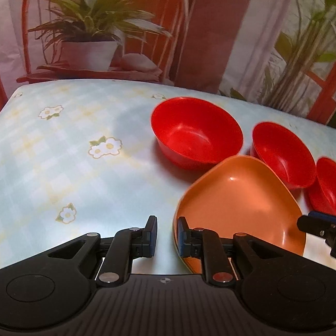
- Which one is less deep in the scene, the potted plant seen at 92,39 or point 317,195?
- point 317,195
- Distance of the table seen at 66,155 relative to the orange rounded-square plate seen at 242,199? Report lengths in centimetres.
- approx. 21.5 cm
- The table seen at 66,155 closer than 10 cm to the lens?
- no
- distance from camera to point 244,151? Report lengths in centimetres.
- approx. 27.0 cm
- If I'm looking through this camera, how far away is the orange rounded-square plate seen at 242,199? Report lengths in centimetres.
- approx. 19.6 cm
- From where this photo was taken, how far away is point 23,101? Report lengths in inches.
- approx. 10.7 in
